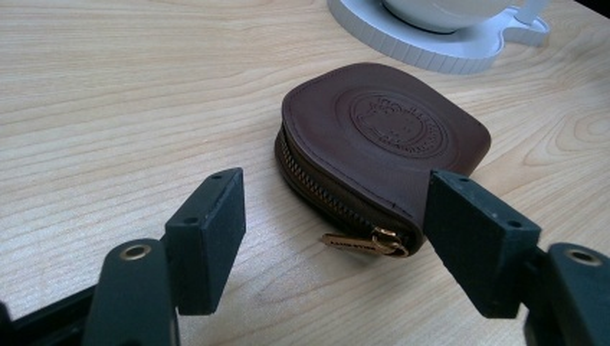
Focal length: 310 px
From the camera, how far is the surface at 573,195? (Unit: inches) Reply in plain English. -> The surface at 573,195 has a depth from the camera of 7.6 in.
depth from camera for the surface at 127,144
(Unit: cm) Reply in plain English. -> Relative to the camera, the surface at 127,144 sits at a depth of 14.2 cm.
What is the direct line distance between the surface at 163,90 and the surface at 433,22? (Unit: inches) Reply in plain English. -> The straight-line distance between the surface at 163,90 and the surface at 433,22 is 8.4 in.
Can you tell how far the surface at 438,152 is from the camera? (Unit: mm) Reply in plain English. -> The camera is separated from the surface at 438,152 by 142 mm.
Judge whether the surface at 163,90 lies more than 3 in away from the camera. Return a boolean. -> true
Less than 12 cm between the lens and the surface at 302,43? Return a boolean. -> false
